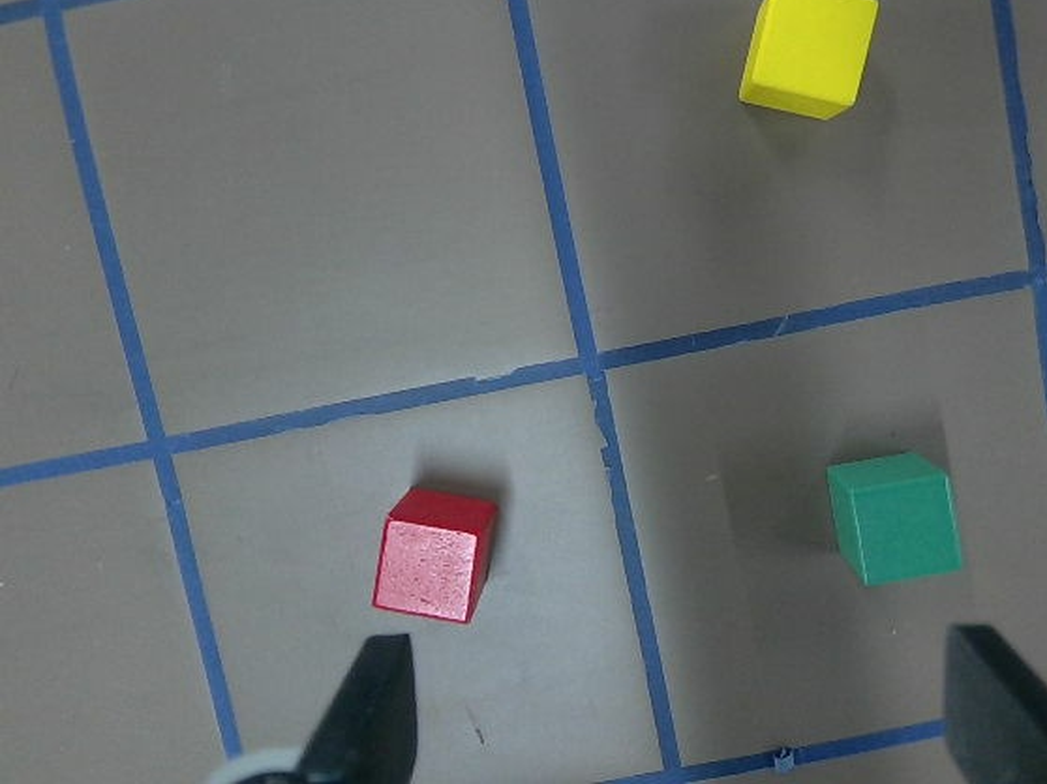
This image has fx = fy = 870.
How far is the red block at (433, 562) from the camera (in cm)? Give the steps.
Actual size ≈ 6.4 cm
Edges: (424, 616), (445, 494)
Apparent size = sqrt((445 - 424)^2 + (616 - 494)^2) = 124 px
Depth = focal length * actual size / apparent size = 870 * 6.4 / 124 = 44.9 cm
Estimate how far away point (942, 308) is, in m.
0.461
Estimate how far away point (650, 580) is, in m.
0.476
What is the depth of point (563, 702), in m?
0.483
